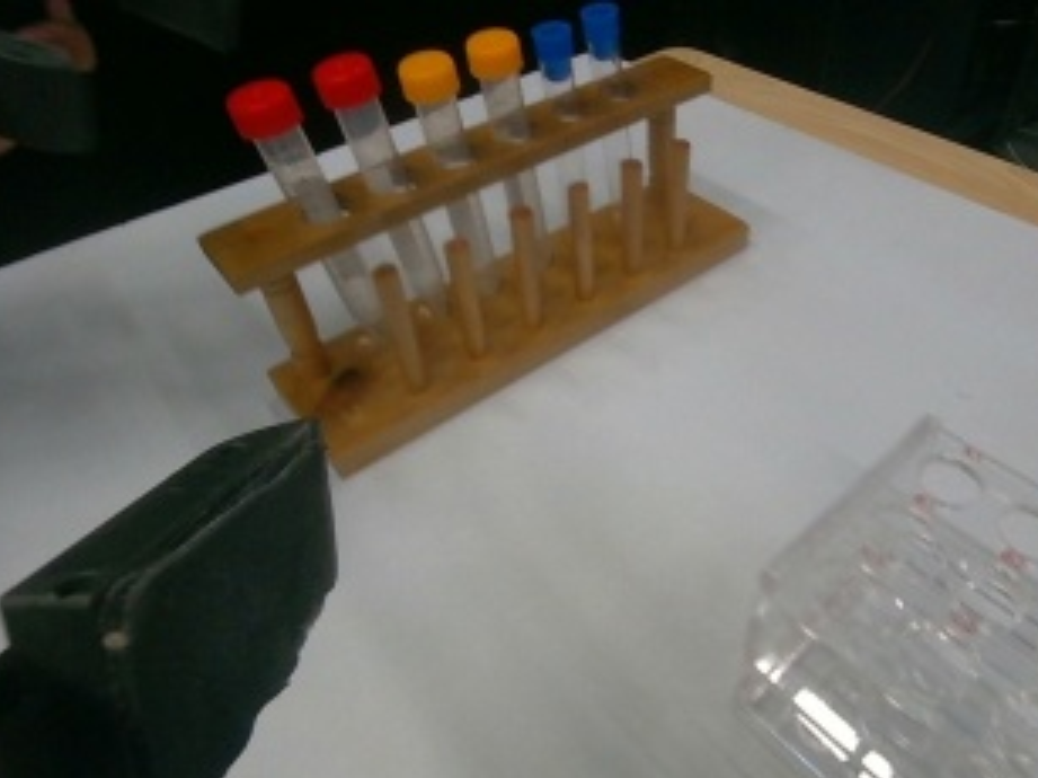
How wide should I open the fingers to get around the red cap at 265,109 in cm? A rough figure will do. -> 2
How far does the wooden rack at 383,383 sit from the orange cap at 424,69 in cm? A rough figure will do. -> 13
